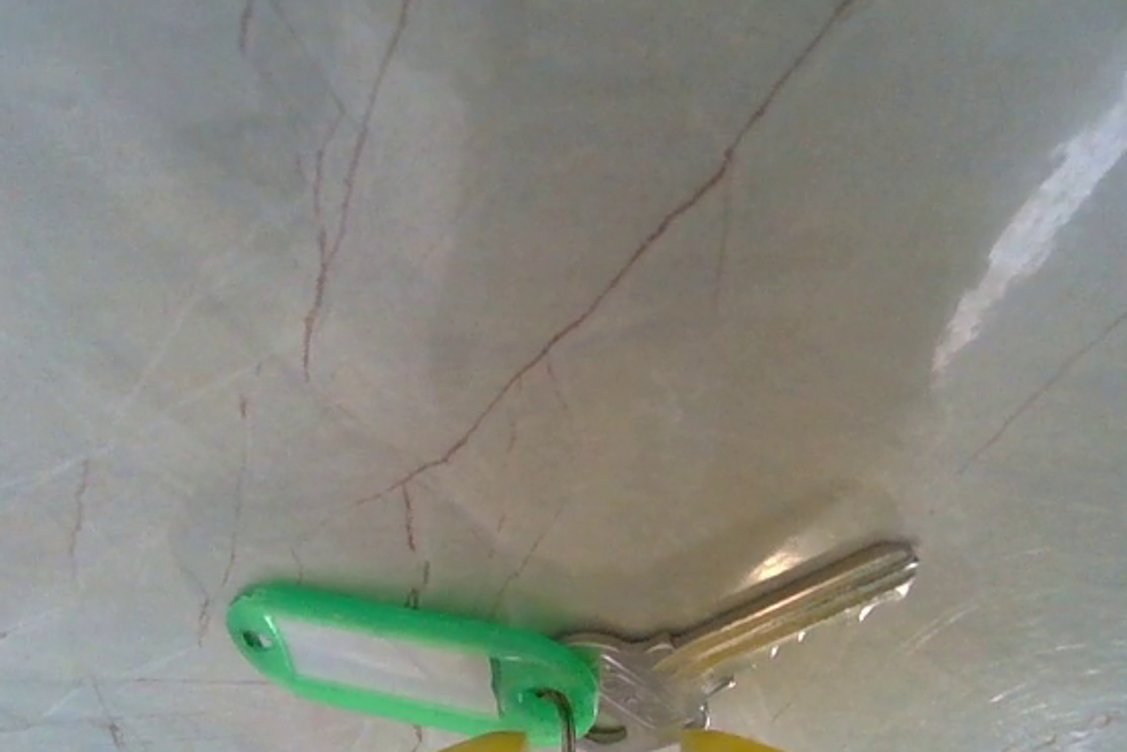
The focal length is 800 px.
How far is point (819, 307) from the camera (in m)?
0.06
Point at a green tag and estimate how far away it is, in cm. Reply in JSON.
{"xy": [341, 649], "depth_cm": 10.0}
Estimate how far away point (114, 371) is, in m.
0.08
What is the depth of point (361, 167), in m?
0.06
